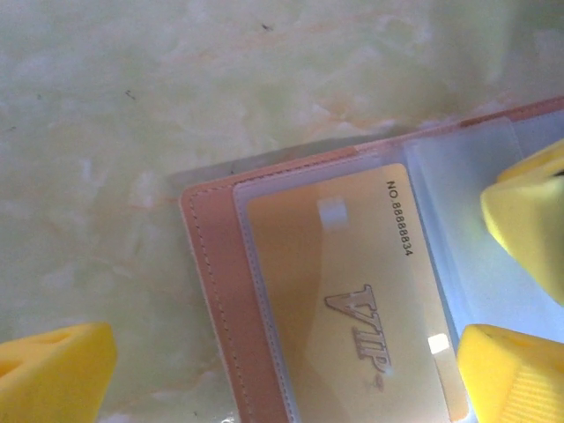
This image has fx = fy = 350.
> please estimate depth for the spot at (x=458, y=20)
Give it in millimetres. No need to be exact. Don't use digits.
one hundred thirty-two millimetres
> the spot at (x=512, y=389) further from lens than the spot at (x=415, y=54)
no
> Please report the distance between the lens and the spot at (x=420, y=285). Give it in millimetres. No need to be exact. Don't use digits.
one hundred thirteen millimetres
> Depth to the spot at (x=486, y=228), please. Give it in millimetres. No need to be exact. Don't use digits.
one hundred twenty millimetres
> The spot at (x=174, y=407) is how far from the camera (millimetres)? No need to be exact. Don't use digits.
one hundred eleven millimetres
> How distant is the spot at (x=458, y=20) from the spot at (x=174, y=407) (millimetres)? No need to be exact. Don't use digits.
one hundred seventy-two millimetres
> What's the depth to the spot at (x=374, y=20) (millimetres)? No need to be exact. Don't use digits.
one hundred twenty-eight millimetres
